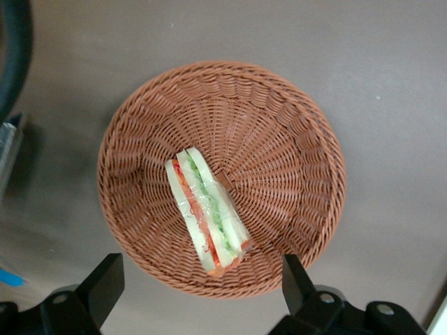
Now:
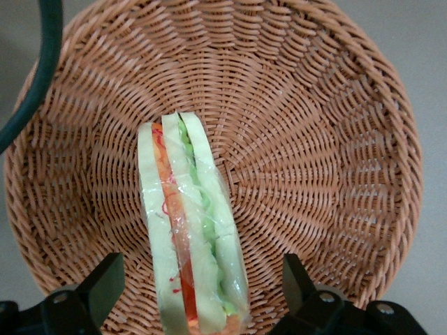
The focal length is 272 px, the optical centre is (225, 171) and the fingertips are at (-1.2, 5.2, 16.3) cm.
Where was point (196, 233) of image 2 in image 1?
[210, 221]
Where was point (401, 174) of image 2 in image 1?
[331, 188]
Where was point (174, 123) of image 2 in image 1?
[185, 158]
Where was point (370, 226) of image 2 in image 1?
[315, 217]
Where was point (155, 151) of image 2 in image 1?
[178, 179]
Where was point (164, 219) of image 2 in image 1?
[192, 217]
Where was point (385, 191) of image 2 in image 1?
[324, 197]
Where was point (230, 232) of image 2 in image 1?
[227, 216]
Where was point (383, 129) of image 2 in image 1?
[325, 161]
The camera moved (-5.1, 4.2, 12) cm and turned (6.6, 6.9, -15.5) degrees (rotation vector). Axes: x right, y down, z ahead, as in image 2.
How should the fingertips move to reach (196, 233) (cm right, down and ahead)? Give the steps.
Same point in image 1: (210, 221)
Lens distortion: small
Corrected for the turn = (210, 221) rotated by (-6.6, -6.9, 15.5) degrees = (158, 244)
Shift in x = 158 − 196 = -38 px
Pixels from centre = 158 − 225 = -67 px
Depth = (focal length × move right − pixels from centre × move ahead) / shift = (272 × (-5.1) − (-67) × 12) / (-38) = (-1387.2 − (-804)) / (-38) = -583.2 / (-38) = 15.3 cm
Right of the camera = (x − centre x) × depth / focal length = (196 − 225) × 15.3 / 272 = -1.6 cm
Down from the camera = (y − centre y) × depth / focal length = (233 − 171) × 15.3 / 272 = 3.5 cm
From the fingertips = (right, down, depth) − fingertips = (-1.6, 3.5, 15.3) − (-1.2, 5.2, 16.3) = (-0.4, -1.7, -1.0) cm
Between the fingers? no
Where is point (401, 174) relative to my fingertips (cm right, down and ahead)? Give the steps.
Same point in image 1: (331, 188)
Lens distortion: small
Corrected for the turn = (331, 188) rotated by (-6.6, -6.9, 15.5) degrees = (284, 241)
Shift in x = 284 − 401 = -117 px
Pixels from centre = 284 − 225 = 59 px
Depth = (focal length × move right − pixels from centre × move ahead) / shift = (272 × (-5.1) − 59 × 12) / (-117) = (-1387.2 − 708) / (-117) = -2095.2 / (-117) = 17.9 cm
Right of the camera = (x − centre x) × depth / focal length = (401 − 225) × 17.9 / 272 = 11.6 cm
Down from the camera = (y − centre y) × depth / focal length = (174 − 171) × 17.9 / 272 = 0.2 cm
From the fingertips = (right, down, depth) − fingertips = (11.6, 0.2, 17.9) − (-1.2, 5.2, 16.3) = (12.8, -5.0, 1.6) cm
Between the fingers? no
